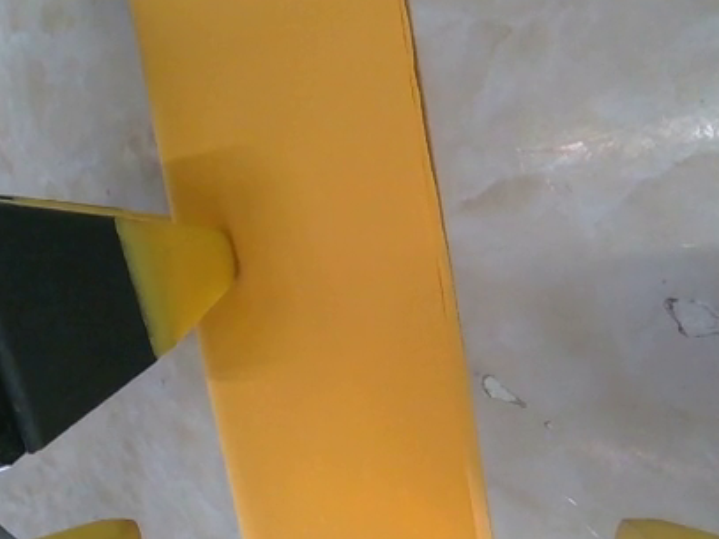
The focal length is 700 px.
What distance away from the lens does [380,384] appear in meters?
0.19

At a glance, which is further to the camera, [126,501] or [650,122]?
[126,501]

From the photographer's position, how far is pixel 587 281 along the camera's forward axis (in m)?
0.14

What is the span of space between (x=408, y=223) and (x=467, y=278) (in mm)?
20

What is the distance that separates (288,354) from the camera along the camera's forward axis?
21.2 cm

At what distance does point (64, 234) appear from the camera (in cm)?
16.0

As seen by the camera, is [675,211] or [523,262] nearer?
[675,211]

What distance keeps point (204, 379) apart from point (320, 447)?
74 mm

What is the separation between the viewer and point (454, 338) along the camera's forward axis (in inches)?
6.67

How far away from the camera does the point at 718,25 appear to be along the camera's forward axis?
0.371 feet

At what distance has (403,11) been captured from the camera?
0.16 m

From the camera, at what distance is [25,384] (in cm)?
15.7

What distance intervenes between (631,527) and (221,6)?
0.575ft

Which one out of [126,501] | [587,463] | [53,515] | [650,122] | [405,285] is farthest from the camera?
[53,515]

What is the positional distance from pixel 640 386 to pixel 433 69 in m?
0.08

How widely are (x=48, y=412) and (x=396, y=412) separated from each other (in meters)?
0.09

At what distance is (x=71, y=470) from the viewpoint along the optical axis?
1.374ft

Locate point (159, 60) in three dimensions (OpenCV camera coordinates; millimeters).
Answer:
(-64, -67, 227)

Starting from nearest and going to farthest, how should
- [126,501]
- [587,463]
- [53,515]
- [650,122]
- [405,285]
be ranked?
[650,122], [587,463], [405,285], [126,501], [53,515]

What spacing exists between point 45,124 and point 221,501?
0.19 m

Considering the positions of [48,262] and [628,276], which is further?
[48,262]

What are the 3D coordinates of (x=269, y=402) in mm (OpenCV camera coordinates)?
(-29, 43, 224)

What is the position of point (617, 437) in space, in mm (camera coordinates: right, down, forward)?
(54, 35, 144)
